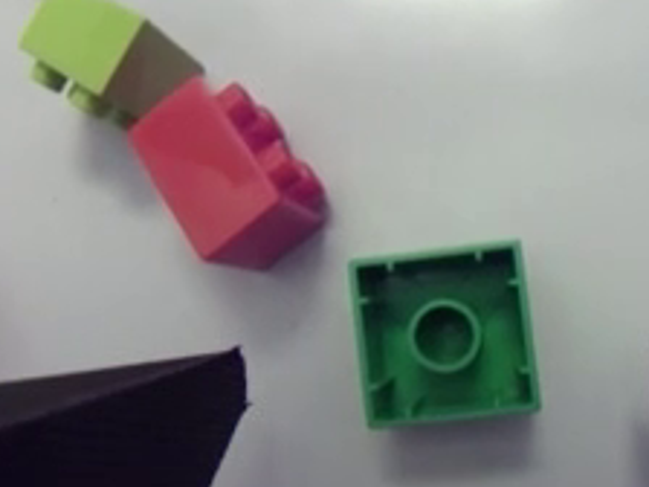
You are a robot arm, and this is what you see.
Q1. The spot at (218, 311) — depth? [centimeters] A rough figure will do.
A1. About 15 cm.

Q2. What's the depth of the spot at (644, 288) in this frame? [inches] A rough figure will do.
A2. 5 in from the camera.

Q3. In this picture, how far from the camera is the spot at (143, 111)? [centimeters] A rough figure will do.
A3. About 15 cm.

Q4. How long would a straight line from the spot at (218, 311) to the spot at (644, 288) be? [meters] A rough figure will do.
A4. Around 0.09 m, point to point.

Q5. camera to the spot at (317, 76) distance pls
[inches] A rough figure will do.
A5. Estimated at 6 in.

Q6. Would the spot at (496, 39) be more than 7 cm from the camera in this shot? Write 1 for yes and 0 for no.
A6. 1

